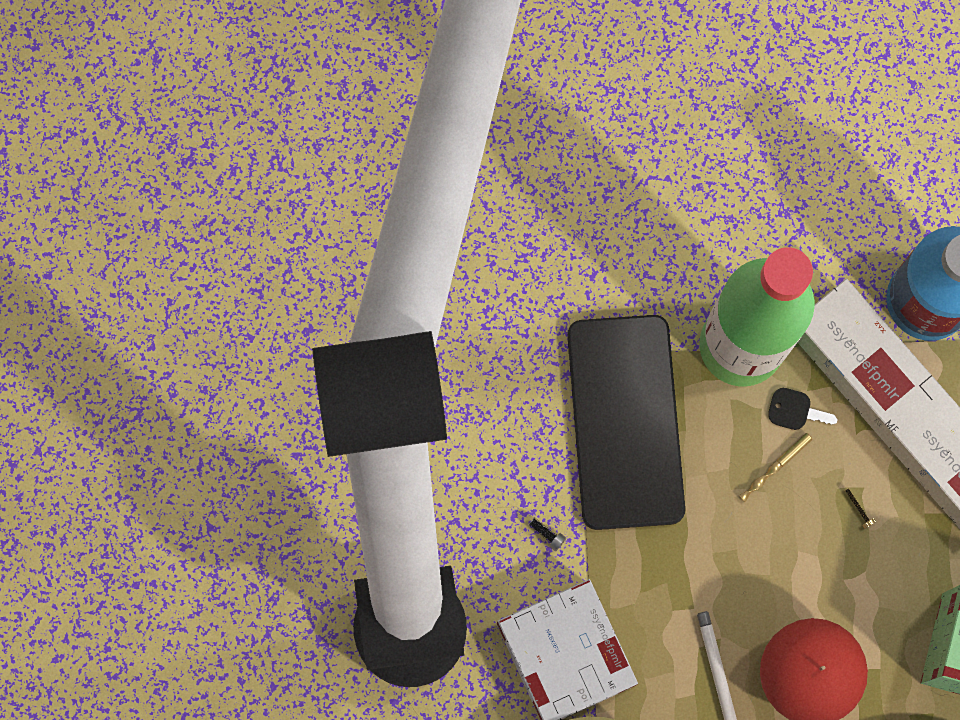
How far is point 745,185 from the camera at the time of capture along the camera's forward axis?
5.855 ft

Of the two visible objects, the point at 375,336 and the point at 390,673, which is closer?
the point at 375,336

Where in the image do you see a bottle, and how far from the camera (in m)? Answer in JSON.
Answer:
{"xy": [758, 318], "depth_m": 1.594}

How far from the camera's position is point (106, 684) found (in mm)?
1710

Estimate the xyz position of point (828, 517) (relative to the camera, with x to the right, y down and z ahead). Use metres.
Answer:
(0.241, 0.109, 1.740)

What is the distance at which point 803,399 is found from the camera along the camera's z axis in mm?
1752

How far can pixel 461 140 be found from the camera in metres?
1.423

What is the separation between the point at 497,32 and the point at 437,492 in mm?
380

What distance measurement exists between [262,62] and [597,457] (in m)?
0.370

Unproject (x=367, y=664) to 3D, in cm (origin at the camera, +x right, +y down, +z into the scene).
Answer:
(-7.1, 19.3, 159.5)

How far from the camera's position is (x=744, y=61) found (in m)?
1.802

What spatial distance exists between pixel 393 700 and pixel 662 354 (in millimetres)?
302

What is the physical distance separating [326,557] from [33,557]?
20.1 cm

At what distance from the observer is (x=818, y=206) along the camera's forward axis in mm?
1783

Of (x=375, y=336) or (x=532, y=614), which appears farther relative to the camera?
(x=532, y=614)

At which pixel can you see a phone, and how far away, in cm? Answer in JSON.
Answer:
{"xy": [626, 422], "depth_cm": 174.1}

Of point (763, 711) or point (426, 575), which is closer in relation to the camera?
point (426, 575)

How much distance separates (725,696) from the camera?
1707 mm

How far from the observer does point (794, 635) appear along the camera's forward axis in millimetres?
1669
